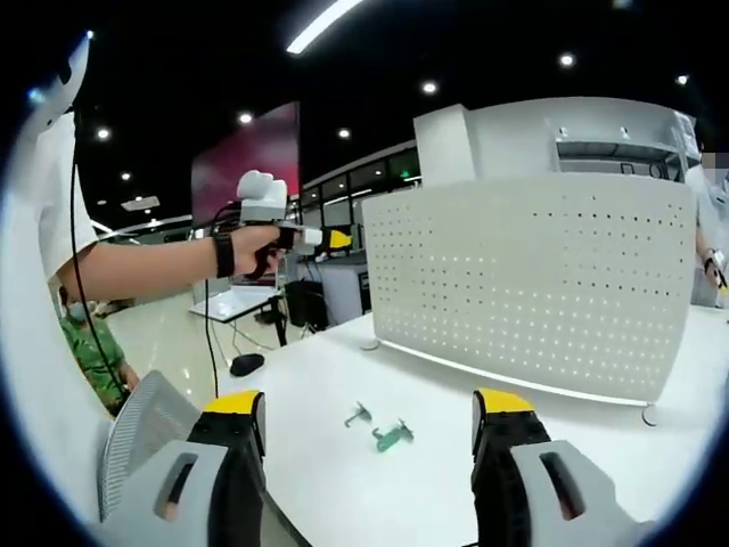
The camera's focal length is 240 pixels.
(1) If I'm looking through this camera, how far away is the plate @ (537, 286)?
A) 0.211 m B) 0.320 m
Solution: B) 0.320 m
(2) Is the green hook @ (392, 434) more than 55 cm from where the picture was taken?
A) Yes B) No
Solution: B) No
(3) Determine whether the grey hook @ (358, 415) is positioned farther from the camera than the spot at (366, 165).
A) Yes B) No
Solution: B) No
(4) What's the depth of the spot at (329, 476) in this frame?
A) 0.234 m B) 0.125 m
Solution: A) 0.234 m
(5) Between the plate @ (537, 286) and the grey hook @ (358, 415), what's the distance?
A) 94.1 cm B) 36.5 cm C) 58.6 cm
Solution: B) 36.5 cm
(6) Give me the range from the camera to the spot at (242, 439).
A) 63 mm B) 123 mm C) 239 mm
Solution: A) 63 mm
